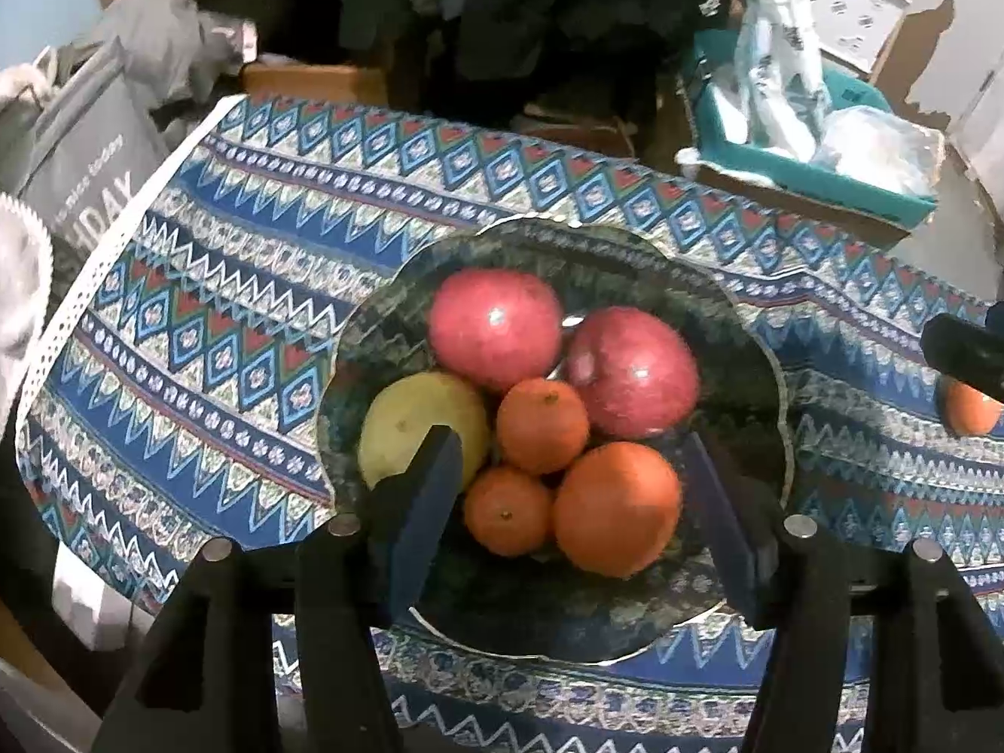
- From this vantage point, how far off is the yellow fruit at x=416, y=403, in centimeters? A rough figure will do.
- about 20 centimeters
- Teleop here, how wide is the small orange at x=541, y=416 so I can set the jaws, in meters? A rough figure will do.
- about 0.04 meters
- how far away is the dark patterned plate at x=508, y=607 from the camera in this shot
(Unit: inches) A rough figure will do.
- about 8 inches
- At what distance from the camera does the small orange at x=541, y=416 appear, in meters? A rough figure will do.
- about 0.21 meters
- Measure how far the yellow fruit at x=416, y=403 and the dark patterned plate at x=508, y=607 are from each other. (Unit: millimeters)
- about 117 millimeters
